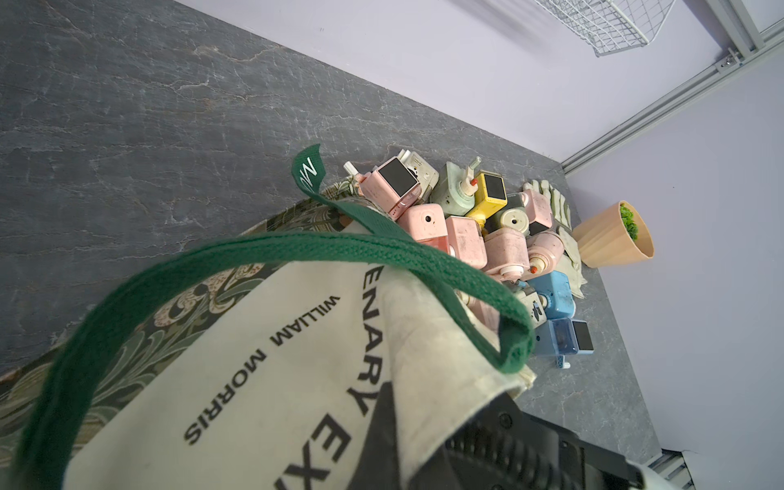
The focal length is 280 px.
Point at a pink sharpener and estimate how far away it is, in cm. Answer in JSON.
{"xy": [464, 235], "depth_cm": 40.1}
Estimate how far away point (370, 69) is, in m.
0.518
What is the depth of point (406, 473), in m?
0.059
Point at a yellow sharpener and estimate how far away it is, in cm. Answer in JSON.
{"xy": [491, 194], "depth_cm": 43.9}
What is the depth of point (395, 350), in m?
0.092
